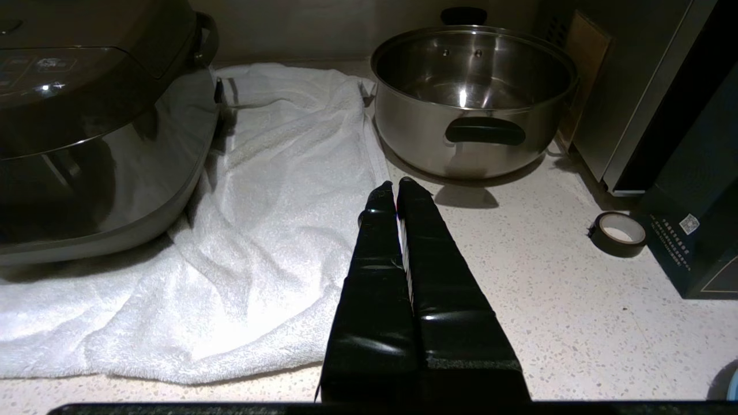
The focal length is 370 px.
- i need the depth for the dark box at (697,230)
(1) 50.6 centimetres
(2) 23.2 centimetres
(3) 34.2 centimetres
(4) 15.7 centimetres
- 3
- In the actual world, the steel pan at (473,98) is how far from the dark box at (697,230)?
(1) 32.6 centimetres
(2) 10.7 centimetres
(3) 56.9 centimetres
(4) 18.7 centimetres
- 1
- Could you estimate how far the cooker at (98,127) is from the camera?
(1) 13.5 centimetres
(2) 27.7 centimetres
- 2
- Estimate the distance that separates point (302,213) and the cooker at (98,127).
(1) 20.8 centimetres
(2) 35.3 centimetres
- 1
